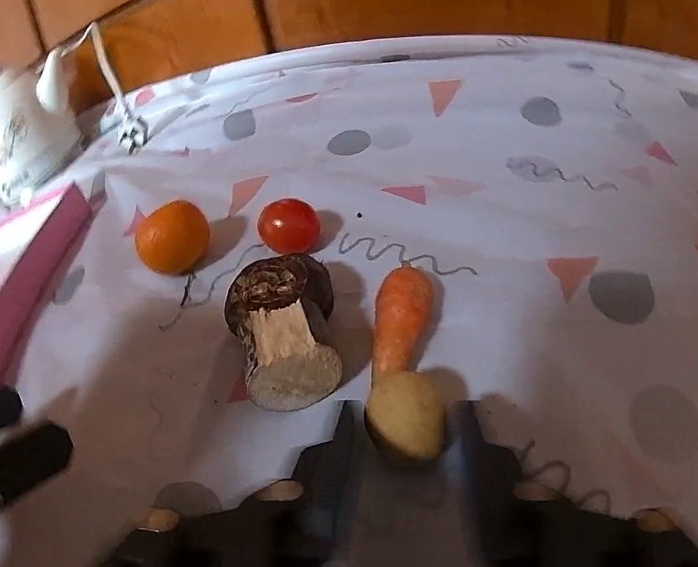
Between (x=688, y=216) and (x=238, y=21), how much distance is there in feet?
1.565

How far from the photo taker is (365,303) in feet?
0.551

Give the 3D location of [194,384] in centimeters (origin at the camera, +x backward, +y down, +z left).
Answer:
(-15.4, 4.0, 6.3)

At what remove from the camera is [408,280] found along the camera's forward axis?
152 mm

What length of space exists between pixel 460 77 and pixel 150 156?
261 millimetres

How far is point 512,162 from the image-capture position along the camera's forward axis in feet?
0.744

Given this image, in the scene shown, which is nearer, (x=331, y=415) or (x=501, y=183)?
(x=331, y=415)

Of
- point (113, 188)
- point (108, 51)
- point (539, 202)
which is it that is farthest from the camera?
point (108, 51)

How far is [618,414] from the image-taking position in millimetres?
110

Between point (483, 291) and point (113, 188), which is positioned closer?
point (483, 291)

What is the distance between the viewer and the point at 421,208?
0.680ft

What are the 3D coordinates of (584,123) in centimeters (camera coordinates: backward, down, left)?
(-24.3, -11.8, -16.4)

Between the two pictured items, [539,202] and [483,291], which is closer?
[483,291]

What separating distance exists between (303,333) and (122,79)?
545 mm

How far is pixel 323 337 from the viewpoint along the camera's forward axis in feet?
0.431

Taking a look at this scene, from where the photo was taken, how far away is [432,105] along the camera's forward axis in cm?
27.4

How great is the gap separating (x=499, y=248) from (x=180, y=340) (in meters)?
0.149

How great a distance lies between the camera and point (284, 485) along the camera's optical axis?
0.079 meters

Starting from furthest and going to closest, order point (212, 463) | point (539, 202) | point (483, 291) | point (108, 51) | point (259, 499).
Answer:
point (108, 51)
point (539, 202)
point (483, 291)
point (212, 463)
point (259, 499)

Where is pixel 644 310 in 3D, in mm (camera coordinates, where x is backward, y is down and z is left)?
(-135, 10, -118)

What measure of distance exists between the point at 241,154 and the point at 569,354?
0.838ft

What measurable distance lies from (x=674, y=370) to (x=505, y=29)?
389 millimetres

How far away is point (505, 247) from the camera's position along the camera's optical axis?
6.91 inches
